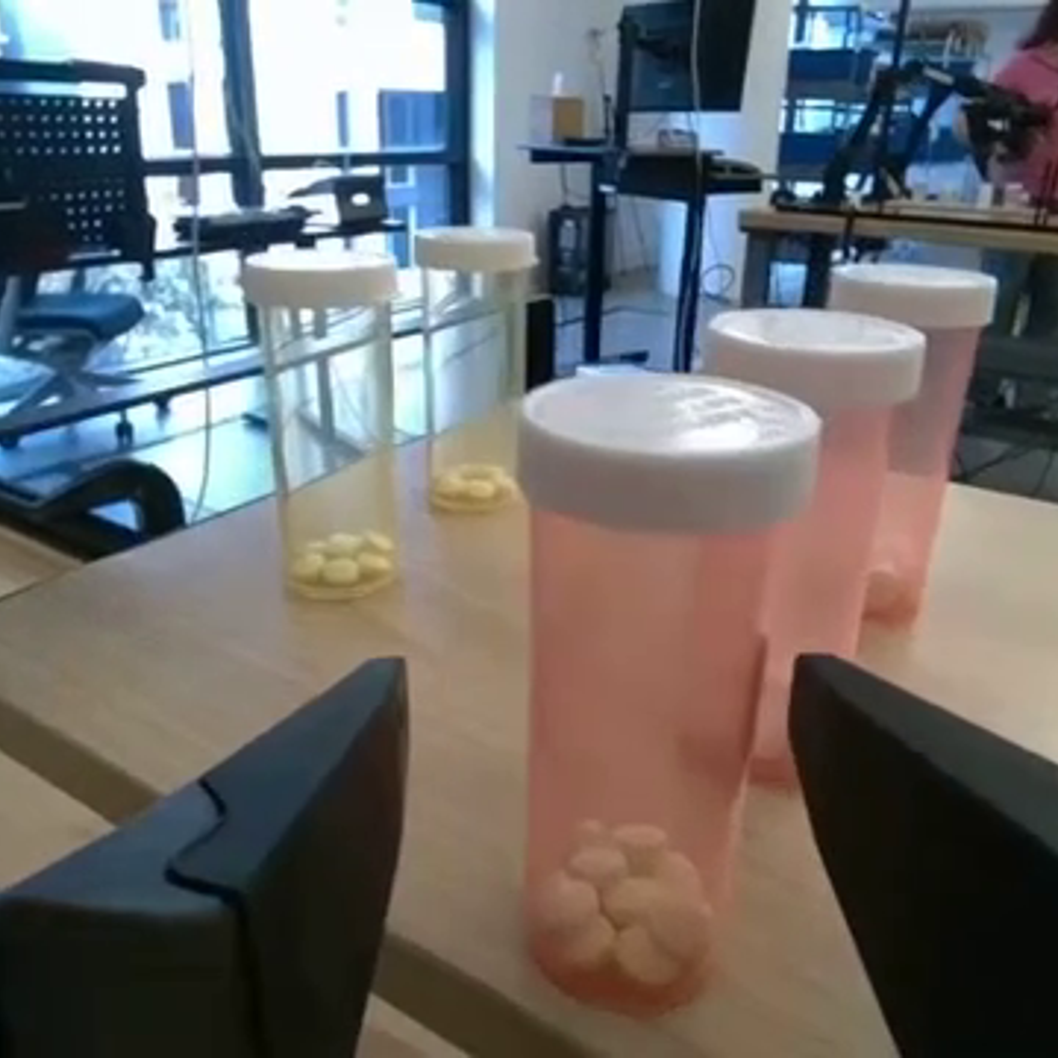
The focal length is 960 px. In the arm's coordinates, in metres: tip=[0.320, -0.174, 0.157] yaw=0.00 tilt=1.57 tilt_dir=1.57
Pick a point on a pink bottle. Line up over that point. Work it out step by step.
Pink bottle: pixel (648, 692)
Spot straight below the gripper: (610, 870)
Gap right in the picture ≈ 0.000 m
Gap up in the picture ≈ -0.019 m, after correcting for the viewing angle (in raw pixels, the point is above the landing spot)
Picture right, in the arm's axes = (cos(yaw), sin(yaw)) = (cos(0.00), sin(0.00)) = (1.000, 0.000)
Picture up, in the arm's axes = (-sin(yaw), cos(yaw)) = (0.000, 1.000)
Move = gap right × picture right + gap up × picture up = 0.000 × (1.000, 0.000) + (-0.019) × (0.000, 1.000) = (0.000, -0.019) m
Goal = tip + move = (0.320, -0.174) + (0.000, -0.019) = (0.320, -0.193) m
Distance to move = √(0.000² + (-0.019)²) = 0.019 m
Lined up to begin with (within 0.02 m)? 0.019 < 0.02, so yes
